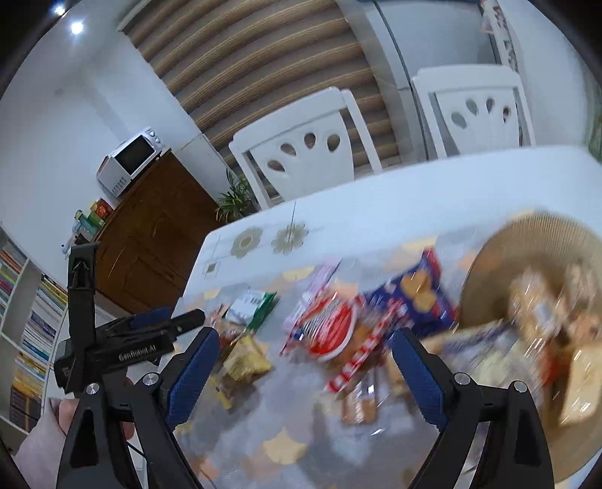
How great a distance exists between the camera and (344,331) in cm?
20.9

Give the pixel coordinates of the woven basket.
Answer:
[527,241]

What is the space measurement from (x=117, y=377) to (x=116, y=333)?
0.148 feet

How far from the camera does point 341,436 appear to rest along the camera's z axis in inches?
7.77

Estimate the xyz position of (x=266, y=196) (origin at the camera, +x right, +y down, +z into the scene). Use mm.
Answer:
(-106, -208, 664)

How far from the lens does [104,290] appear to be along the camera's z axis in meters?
0.81

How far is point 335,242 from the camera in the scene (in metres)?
0.38

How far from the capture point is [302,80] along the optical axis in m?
1.12

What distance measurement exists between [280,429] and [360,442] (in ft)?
0.32

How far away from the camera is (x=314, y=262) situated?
0.37 m

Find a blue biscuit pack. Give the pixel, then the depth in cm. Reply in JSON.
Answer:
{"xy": [414, 293], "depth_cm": 21.5}

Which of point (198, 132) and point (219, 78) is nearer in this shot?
point (219, 78)

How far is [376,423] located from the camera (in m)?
0.19

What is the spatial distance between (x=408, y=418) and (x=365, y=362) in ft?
0.26

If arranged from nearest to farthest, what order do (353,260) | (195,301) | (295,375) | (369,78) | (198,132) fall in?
(295,375), (353,260), (195,301), (369,78), (198,132)

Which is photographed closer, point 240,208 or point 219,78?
point 219,78

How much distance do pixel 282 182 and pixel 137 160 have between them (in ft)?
3.86

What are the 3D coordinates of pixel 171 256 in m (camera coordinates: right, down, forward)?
(-0.787, -0.061, 1.248)

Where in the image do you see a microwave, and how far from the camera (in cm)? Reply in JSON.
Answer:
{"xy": [132, 158], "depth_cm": 105.1}

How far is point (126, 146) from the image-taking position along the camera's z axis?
100.4cm

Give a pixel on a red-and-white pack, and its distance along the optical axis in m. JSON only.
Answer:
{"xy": [331, 327], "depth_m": 0.212}
